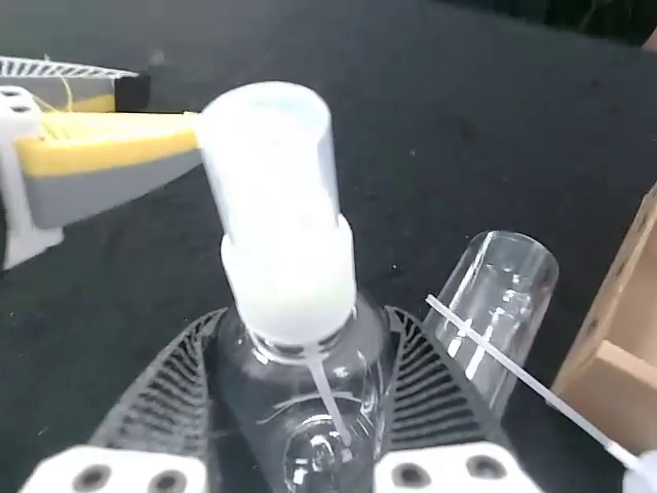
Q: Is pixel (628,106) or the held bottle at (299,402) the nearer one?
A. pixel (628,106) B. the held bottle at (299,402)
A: B. the held bottle at (299,402)
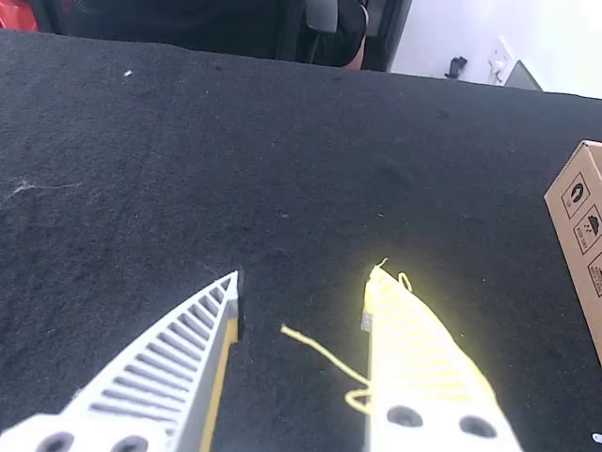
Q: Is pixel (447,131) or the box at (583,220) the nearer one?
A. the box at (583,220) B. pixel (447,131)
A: A. the box at (583,220)
